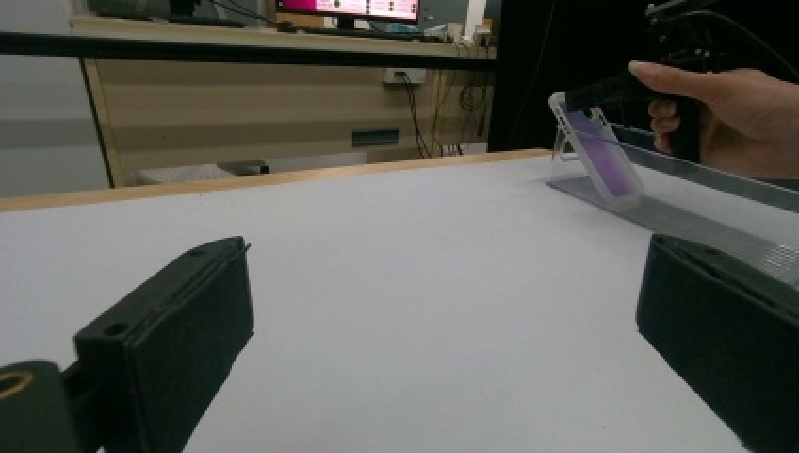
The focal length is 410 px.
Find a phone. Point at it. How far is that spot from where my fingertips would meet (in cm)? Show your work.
Where the fingertips would meet: at (437, 249), depth ≈ 11.2 cm
Phone: at (588, 136), depth ≈ 44.8 cm
Forward = object depth − fingertip depth = 44.8 − 11.2 = 33.6 cm
Right of the fingertips ≈ 19.9 cm
Down from the fingertips ≈ -10.4 cm
Distance = √(forward² + right² + down²) = √(33.6² + 19.9² + (-10.4)²) = 40.4 cm
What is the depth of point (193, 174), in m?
1.47
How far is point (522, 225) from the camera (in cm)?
38.5
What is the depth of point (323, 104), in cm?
149.4
